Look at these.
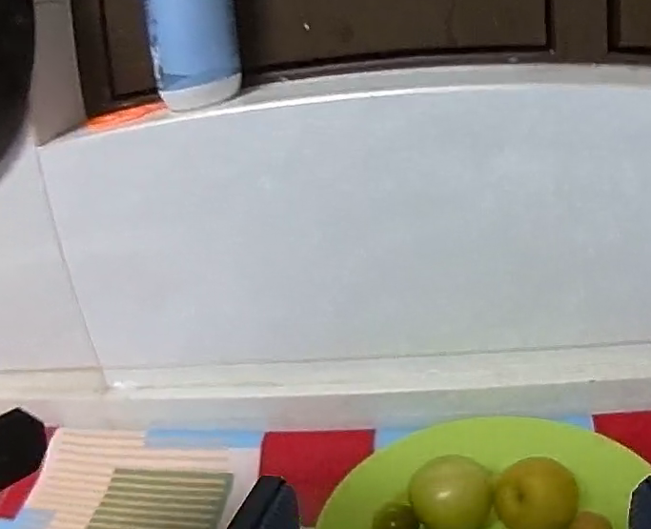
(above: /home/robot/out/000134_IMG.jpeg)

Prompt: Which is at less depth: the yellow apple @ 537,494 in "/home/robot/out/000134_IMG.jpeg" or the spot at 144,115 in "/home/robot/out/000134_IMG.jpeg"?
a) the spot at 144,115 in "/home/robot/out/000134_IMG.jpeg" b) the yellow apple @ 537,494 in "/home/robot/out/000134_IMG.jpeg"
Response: b) the yellow apple @ 537,494 in "/home/robot/out/000134_IMG.jpeg"

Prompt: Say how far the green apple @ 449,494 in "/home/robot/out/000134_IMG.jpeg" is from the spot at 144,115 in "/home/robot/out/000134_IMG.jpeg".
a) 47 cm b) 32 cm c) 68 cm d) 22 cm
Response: b) 32 cm

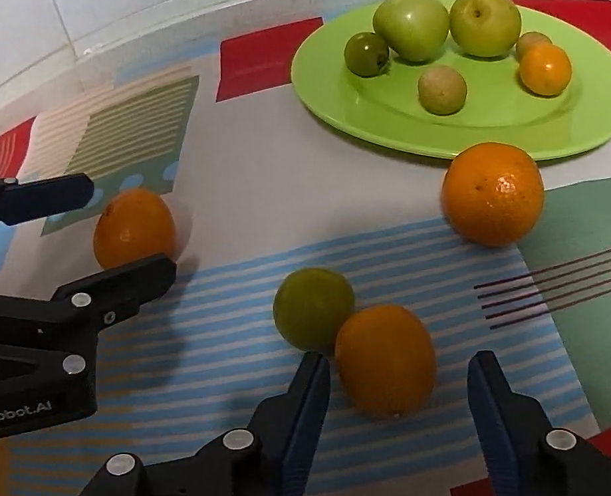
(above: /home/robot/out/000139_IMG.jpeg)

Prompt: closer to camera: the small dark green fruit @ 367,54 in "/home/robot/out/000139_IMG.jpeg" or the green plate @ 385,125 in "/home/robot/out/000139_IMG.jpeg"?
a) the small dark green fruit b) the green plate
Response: b) the green plate

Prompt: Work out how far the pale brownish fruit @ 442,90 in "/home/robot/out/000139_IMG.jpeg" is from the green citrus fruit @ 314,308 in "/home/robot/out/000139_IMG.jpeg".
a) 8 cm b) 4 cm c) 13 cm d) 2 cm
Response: c) 13 cm

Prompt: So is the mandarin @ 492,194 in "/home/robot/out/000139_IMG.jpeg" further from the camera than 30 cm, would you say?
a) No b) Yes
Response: a) No

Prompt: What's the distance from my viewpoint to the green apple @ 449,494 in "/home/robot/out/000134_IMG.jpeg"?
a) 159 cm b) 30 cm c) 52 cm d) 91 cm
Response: b) 30 cm

